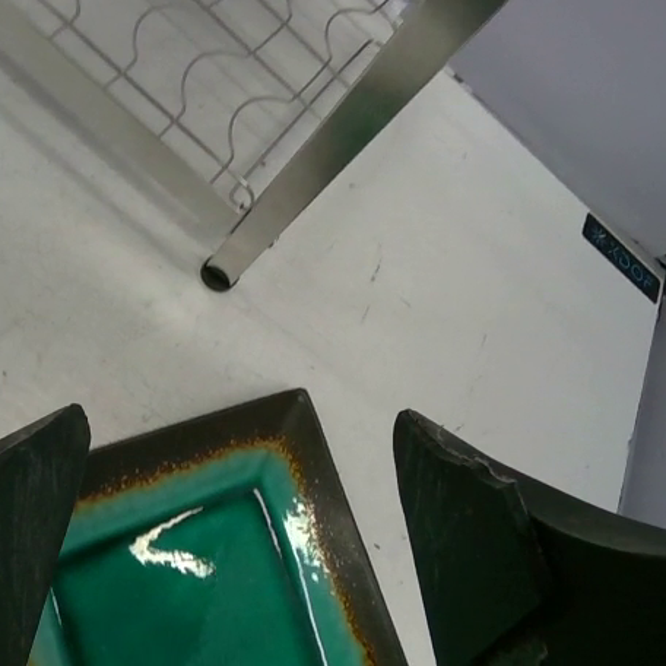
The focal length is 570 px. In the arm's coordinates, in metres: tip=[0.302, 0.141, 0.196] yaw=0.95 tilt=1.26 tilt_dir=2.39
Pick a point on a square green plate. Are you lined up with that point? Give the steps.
Square green plate: at (215, 580)
Where the gripper would land if lowered straight down: (124, 489)
Gap right in the image ≈ 0.053 m
Gap up in the image ≈ -0.043 m
Image right, in the arm's axes = (cos(yaw), sin(yaw)) = (cos(0.95), sin(0.95)) = (0.582, 0.813)
Image up, in the arm's axes = (-sin(yaw), cos(yaw)) = (-0.813, 0.582)
Move = gap right * image right + gap up * image up = 0.053 * (0.582, 0.813) + (-0.043) * (-0.813, 0.582) = (0.066, 0.018) m
Goal = tip + move = (0.302, 0.141) + (0.066, 0.018) = (0.368, 0.159) m
Distance to move = sqrt(0.066^2 + 0.018^2) = 0.068 m
Lined up (within 0.02 m)? 0.068 >= 0.02, so no
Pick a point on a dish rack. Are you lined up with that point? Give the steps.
Dish rack: at (241, 102)
Where the gripper would land if lowered straight down: (124, 489)
Gap right in the image ≈ 0.056 m
Gap up in the image ≈ 0.270 m
Image right, in the arm's axes = (cos(yaw), sin(yaw)) = (cos(0.95), sin(0.95)) = (0.582, 0.813)
Image up, in the arm's axes = (-sin(yaw), cos(yaw)) = (-0.813, 0.582)
Move = gap right * image right + gap up * image up = 0.056 * (0.582, 0.813) + 0.270 * (-0.813, 0.582) = (-0.187, 0.203) m
Goal = tip + move = (0.302, 0.141) + (-0.187, 0.203) = (0.115, 0.344) m
Distance to move = sqrt((-0.187)^2 + 0.203^2) = 0.276 m
Lined up (within 0.02 m)? 0.276 >= 0.02, so no
